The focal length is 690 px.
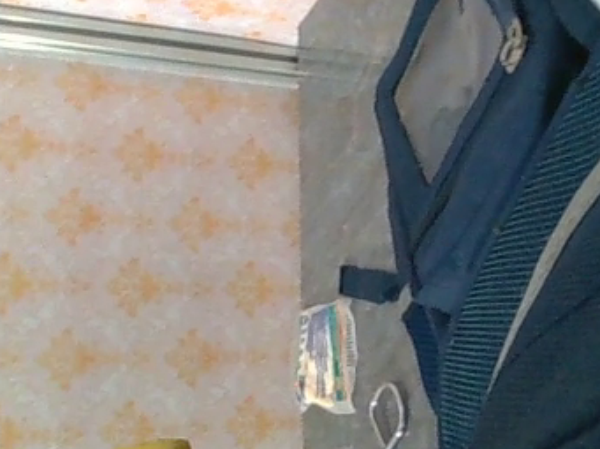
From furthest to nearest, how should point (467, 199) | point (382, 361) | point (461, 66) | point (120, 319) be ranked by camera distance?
point (120, 319)
point (382, 361)
point (461, 66)
point (467, 199)

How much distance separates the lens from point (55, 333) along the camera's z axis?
0.68 m

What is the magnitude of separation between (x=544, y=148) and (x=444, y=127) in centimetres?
10.7

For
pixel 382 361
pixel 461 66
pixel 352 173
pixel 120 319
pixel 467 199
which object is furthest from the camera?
pixel 120 319

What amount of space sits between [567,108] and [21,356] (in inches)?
24.09

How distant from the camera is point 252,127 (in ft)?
2.58

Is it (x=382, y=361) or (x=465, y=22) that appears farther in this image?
(x=382, y=361)

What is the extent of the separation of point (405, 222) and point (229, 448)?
1.562ft

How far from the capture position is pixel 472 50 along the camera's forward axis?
28.7 centimetres

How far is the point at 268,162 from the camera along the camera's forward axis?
2.582ft

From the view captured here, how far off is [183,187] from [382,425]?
1.194ft

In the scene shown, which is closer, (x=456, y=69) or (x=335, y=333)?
(x=456, y=69)

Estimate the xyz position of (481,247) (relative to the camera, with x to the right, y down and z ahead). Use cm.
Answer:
(6.6, 0.8, 24.9)

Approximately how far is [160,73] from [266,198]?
18.0 centimetres

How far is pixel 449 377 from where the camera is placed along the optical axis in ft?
0.73

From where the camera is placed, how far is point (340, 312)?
0.58 metres

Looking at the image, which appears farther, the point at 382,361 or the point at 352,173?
the point at 352,173

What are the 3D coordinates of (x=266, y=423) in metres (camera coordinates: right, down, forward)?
(-0.034, 0.210, 0.731)

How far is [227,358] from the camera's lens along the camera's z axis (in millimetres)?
732

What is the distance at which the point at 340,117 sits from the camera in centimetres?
60.7

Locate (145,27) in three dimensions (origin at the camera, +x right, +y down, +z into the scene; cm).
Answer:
(-16.4, -21.0, 73.6)

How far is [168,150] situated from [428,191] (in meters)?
0.50

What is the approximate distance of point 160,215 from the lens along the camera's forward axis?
2.419 feet
